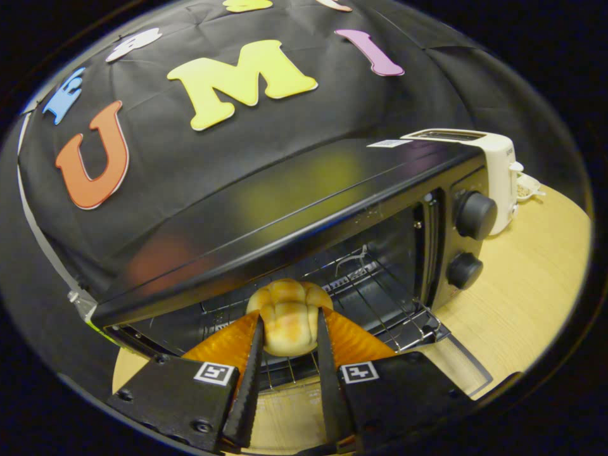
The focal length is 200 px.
The bread roll seen at (288, 316) is how far from the camera? Answer in m.

0.118 m.

How far away does point (424, 295) sit from the point where this was shot? Answer in m.

0.155 m.

Which is the closer of the two, point (306, 236) or point (162, 335)?

Point (306, 236).

Give me the depth of point (202, 318). Answer in m.

0.220 m.

Can you tell how far point (405, 325) is from the camera? Answer in m.

0.168 m.

What distance separates point (147, 153) from the camera? Answer in m.

0.348 m.

How far is the bread roll seen at (288, 316) to point (147, 153)? Answer in m.

0.512 m.

